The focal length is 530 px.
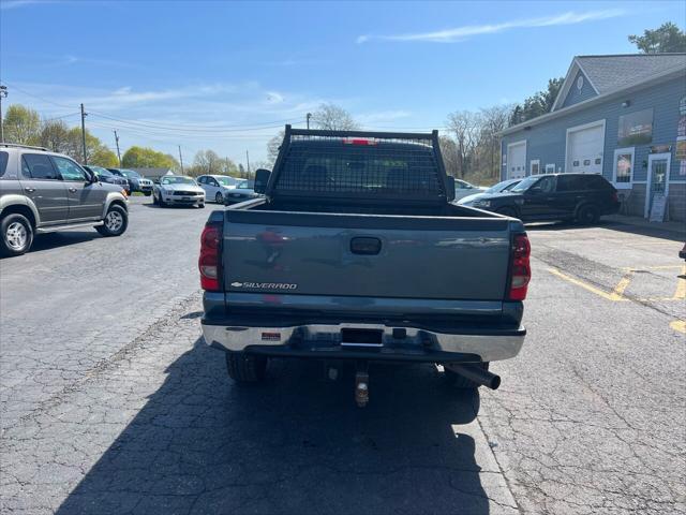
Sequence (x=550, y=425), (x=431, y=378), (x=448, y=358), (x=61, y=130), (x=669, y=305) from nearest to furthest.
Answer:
(x=448, y=358), (x=550, y=425), (x=431, y=378), (x=669, y=305), (x=61, y=130)

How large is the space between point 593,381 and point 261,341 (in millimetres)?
3123

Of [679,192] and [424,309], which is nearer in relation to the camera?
[424,309]

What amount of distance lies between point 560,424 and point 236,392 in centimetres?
248

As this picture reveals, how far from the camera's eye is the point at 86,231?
1492 cm

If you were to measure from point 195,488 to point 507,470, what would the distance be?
1847mm

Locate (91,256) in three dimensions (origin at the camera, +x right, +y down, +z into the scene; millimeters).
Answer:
(-5031, -11, 10539)

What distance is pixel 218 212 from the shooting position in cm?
330

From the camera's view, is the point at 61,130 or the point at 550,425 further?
the point at 61,130

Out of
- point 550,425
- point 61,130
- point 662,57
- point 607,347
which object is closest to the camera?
point 550,425

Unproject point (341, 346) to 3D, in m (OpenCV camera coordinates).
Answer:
(-0.01, 0.54, 3.21)

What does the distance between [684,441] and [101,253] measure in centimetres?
1047

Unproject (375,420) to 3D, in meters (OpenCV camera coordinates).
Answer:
(0.24, 1.19, 3.87)

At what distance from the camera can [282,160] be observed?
17.1 ft

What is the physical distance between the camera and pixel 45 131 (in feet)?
197

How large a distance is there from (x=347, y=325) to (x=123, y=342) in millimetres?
3229

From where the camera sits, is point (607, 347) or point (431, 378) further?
point (607, 347)

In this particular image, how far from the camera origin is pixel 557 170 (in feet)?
85.9

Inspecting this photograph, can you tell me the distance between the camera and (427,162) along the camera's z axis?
211 inches

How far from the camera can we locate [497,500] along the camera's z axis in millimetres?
2893

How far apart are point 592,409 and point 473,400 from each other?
90cm

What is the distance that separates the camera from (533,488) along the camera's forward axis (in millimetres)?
3029

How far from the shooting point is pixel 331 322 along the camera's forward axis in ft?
10.6
